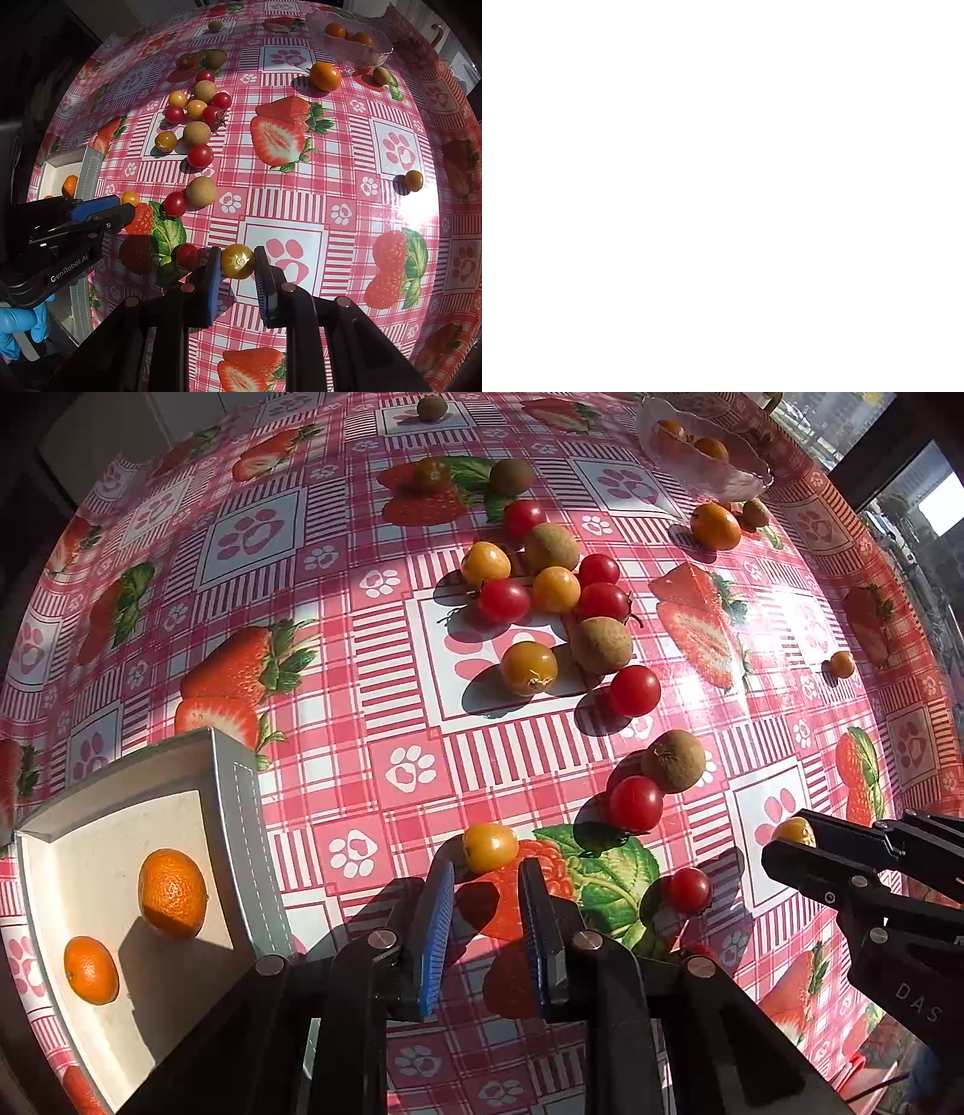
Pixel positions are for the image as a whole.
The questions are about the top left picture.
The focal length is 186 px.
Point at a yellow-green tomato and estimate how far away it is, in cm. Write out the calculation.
Location: (237, 261)
Edges: (237, 279), (238, 243)
Apparent size = sqrt((238 - 237)**2 + (279 - 243)**2) = 36 px
Actual size ~ 2.3 cm
Distance = focal length * actual size / apparent size = 186 * 2.3 / 36 = 11.9 cm
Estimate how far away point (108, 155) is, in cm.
21.2
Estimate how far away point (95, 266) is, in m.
0.185
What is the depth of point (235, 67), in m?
0.193
